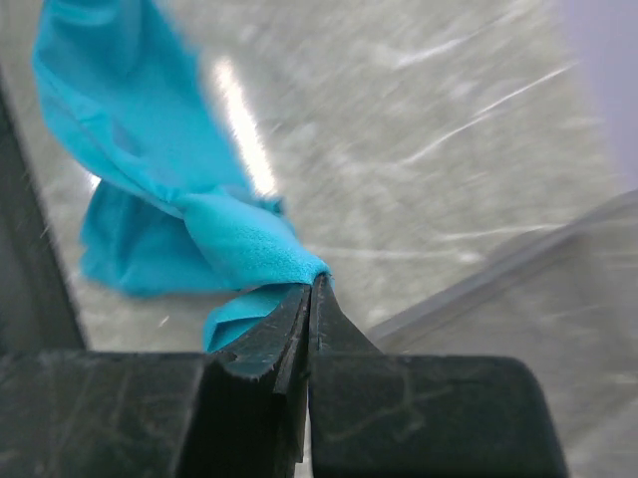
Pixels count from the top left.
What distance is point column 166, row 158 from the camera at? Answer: The depth of point column 166, row 158 is 0.404 metres.
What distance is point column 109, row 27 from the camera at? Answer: The depth of point column 109, row 27 is 0.392 metres.
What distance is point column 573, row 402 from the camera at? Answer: The depth of point column 573, row 402 is 0.495 metres.
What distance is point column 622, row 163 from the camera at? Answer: The depth of point column 622, row 163 is 0.554 metres.
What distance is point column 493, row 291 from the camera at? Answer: The depth of point column 493, row 291 is 0.489 metres.
